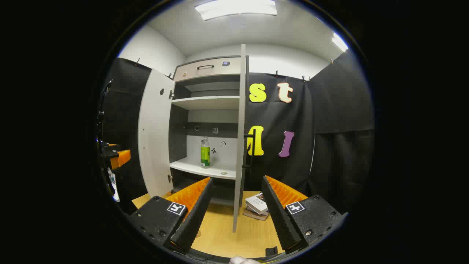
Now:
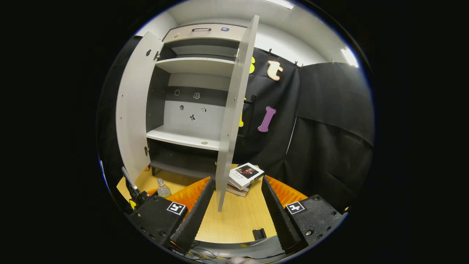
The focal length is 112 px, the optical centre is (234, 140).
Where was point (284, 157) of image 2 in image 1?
[307, 177]
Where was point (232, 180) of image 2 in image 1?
[251, 205]
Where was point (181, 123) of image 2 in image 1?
[203, 156]
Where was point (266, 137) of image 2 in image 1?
[288, 161]
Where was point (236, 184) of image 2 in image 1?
[255, 209]
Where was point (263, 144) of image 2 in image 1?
[285, 169]
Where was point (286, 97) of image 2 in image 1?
[301, 117]
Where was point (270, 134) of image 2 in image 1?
[291, 157]
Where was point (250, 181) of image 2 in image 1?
hidden
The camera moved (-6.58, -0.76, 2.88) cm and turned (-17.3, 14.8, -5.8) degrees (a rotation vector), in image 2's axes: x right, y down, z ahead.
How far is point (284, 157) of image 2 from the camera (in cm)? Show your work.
Same point in image 1: (307, 177)
Lens distortion: too large to triangulate
Estimated depth: about 115.6 cm
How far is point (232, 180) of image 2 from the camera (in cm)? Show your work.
Same point in image 1: (251, 205)
Lens distortion: too large to triangulate
Estimated depth: about 61.3 cm
